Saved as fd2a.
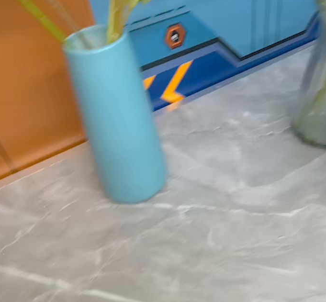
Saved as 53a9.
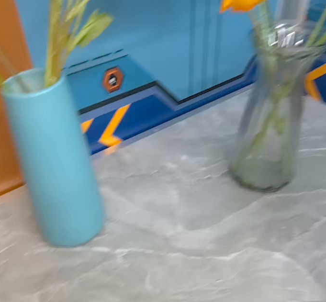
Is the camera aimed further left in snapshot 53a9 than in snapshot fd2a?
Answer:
No.
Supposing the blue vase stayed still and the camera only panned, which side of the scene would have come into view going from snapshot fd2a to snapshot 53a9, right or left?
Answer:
Right.
